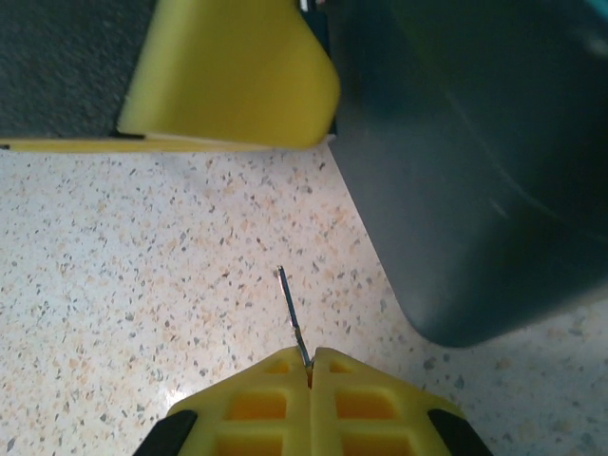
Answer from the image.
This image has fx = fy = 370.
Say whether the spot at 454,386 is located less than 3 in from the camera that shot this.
no
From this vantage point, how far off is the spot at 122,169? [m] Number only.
0.196
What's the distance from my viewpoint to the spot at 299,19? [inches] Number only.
2.4
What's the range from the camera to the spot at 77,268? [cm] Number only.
18.1
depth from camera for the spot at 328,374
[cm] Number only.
7.7
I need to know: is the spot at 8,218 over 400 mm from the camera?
no
